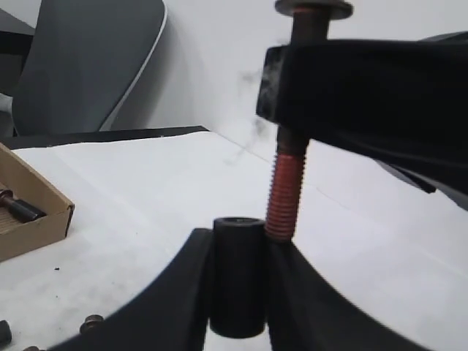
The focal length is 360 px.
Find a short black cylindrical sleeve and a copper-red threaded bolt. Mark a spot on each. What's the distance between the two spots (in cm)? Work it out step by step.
Short black cylindrical sleeve: pixel (238, 281), depth ≈ 10.4 cm
Copper-red threaded bolt: pixel (284, 198), depth ≈ 10.0 cm
Difference across the image ≈ 2.7 cm
Depth difference = 10.4 − 10.0 = 0.4 cm
Distance = √(difference across the image² + depth difference²) = √(2.7² + 0.4²) = 2.7 cm
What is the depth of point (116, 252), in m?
0.38
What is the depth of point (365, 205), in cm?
65.4
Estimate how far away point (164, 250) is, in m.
0.41
